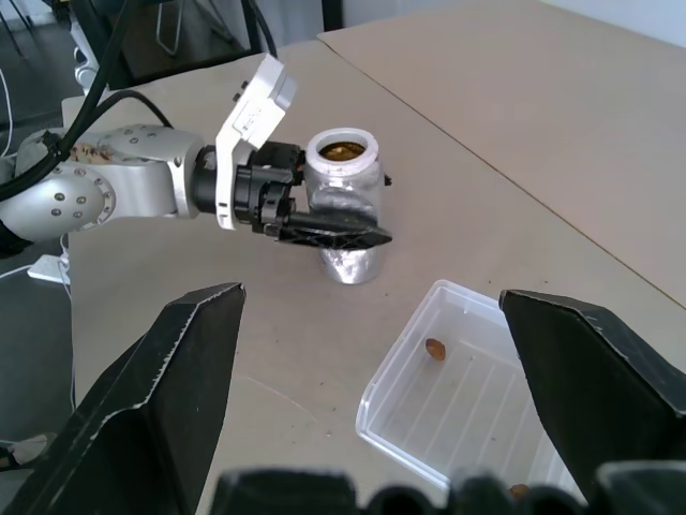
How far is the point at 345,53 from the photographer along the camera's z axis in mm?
615

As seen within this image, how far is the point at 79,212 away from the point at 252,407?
0.160m

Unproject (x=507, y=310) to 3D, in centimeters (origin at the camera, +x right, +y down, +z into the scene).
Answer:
(4.1, 1.3, 10.0)

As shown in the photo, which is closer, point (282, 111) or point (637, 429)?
point (637, 429)

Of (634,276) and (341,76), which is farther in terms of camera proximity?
(341,76)

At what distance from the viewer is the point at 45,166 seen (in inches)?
9.45

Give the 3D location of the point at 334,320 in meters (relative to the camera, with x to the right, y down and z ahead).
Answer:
(-0.002, 0.045, 0.300)

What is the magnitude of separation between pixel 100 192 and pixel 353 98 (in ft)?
1.135

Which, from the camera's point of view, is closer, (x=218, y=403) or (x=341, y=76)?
(x=218, y=403)

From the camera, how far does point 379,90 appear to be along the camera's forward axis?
52.4 cm

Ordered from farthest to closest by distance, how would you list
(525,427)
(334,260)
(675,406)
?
1. (334,260)
2. (525,427)
3. (675,406)

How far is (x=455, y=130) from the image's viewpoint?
45.1cm

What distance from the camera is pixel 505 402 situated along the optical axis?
0.254m

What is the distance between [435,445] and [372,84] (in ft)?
1.456

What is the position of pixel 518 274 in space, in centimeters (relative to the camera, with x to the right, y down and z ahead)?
(13.6, 1.3, 31.6)

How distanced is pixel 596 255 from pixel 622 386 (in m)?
0.300

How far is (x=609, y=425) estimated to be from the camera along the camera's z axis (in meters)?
0.067

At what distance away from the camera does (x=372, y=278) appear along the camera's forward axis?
32.2 centimetres

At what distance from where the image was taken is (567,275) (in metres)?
0.311

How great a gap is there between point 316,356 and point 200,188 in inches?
5.27

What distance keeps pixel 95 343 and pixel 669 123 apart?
1.852 ft

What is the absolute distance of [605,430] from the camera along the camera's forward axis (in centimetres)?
6.8

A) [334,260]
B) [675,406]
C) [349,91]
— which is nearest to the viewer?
[675,406]
